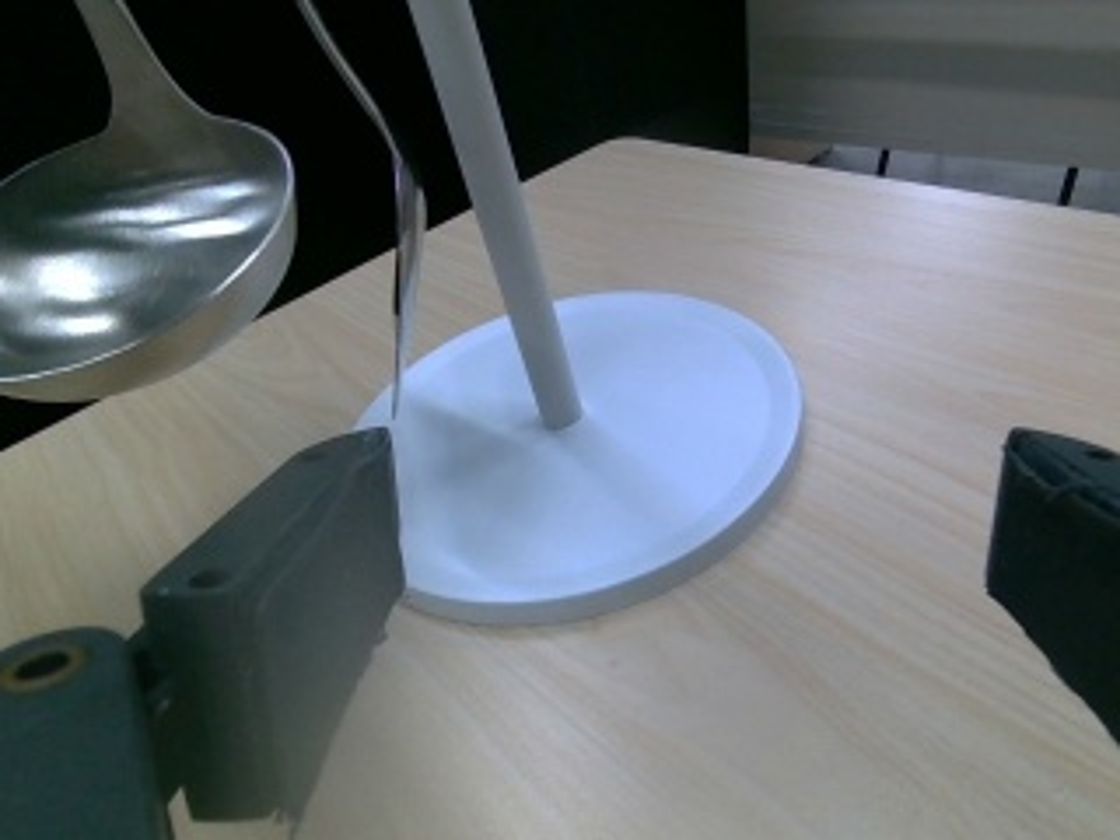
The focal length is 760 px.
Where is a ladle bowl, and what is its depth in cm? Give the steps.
Pixel: (106, 267)
Opposite edges: (24, 397), (198, 110)
Size in the image = √((198 - 24)² + (397 - 110)²) = 336 px
Real size ≈ 11.7 cm
Distance from the camera = focal length × real size / size in the image = 760 × 11.7 / 336 = 26.5 cm
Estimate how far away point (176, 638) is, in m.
0.062
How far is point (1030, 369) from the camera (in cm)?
31.5
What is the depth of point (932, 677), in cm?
21.9
